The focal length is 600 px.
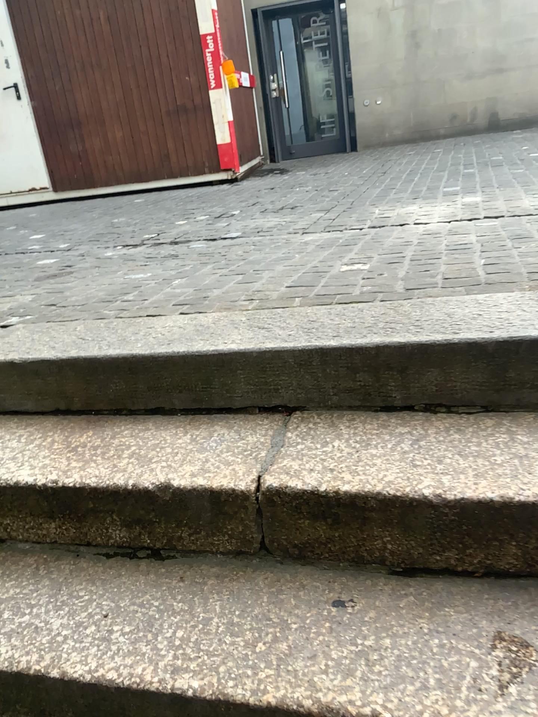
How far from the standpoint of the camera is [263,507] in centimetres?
114

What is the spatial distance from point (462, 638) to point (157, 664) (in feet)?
1.61

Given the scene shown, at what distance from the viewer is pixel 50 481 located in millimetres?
1285

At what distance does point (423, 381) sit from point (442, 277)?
0.65 meters

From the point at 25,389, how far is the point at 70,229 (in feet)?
11.3

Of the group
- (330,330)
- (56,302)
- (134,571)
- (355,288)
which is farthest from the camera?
(56,302)

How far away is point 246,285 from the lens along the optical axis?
6.66ft

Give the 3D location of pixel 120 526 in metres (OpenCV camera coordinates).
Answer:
(-0.31, 0.37, 1.25)

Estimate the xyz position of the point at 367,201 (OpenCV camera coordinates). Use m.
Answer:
(0.68, -1.01, 4.07)

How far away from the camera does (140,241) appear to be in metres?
3.77

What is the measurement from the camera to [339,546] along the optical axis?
3.65 feet

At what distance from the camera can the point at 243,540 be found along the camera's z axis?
1176 millimetres

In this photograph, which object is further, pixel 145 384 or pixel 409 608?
pixel 145 384

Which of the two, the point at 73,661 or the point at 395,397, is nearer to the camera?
the point at 73,661

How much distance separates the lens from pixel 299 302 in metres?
1.70

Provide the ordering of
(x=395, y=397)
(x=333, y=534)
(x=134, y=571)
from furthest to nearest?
(x=395, y=397)
(x=134, y=571)
(x=333, y=534)

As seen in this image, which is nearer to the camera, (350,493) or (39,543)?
(350,493)

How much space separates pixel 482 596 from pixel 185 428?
726 millimetres

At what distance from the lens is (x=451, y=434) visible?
4.01 ft

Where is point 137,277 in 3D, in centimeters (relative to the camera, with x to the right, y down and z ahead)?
(-55, -31, 254)

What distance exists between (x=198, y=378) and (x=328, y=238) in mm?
1720

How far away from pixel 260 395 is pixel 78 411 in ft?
1.65

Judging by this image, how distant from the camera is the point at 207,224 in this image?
4.09m
